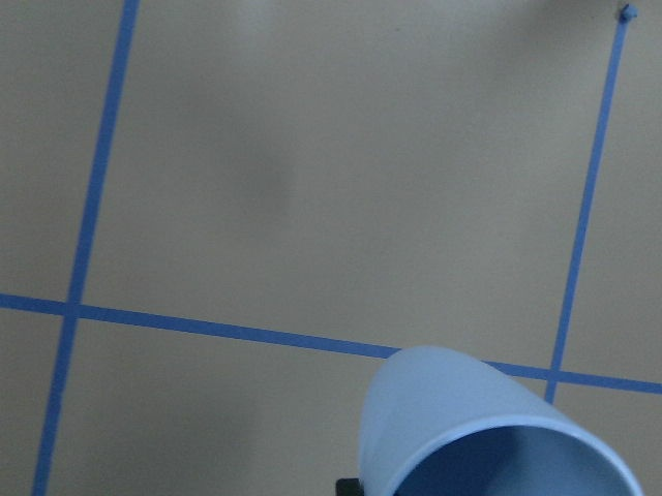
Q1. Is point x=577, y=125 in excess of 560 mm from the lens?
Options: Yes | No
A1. No

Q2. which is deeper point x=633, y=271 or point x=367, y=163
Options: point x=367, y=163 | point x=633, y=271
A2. point x=633, y=271

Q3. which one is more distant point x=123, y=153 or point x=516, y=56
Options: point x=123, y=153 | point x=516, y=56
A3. point x=516, y=56

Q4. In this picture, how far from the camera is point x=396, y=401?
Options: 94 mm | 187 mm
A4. 187 mm

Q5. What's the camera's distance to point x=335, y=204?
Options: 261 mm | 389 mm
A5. 389 mm

